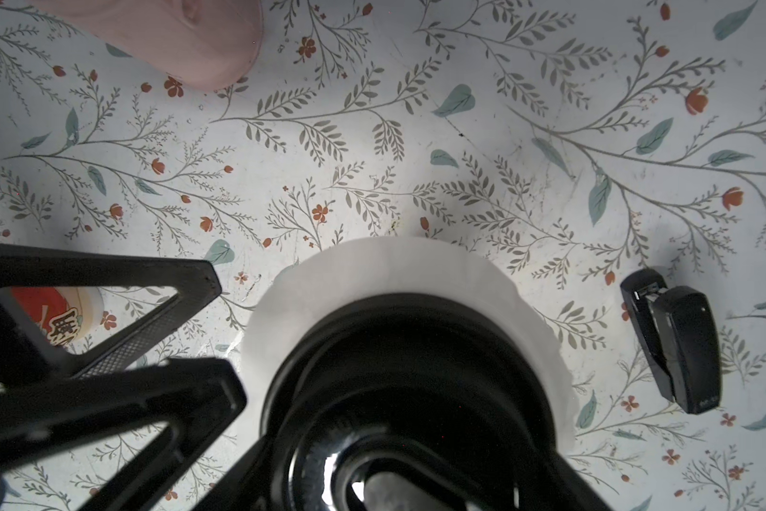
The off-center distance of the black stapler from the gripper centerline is 7 inches right.
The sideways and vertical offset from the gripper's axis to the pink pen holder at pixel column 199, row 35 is 5 inches left and 5 inches up.
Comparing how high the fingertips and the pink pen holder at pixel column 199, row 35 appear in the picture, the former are lower.
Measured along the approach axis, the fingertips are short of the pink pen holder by 7 inches.
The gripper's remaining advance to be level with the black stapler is 5 inches.
